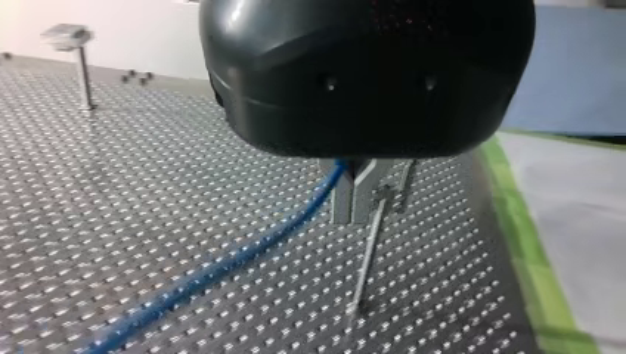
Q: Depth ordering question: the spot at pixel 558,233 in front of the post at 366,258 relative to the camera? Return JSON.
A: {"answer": false}
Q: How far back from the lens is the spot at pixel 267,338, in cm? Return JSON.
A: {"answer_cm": 34.4}
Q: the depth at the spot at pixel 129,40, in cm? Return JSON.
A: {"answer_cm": 104.2}
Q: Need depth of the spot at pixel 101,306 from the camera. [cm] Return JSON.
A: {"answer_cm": 35.1}
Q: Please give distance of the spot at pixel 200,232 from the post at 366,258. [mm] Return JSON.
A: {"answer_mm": 176}
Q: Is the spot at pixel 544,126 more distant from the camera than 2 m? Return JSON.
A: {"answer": false}
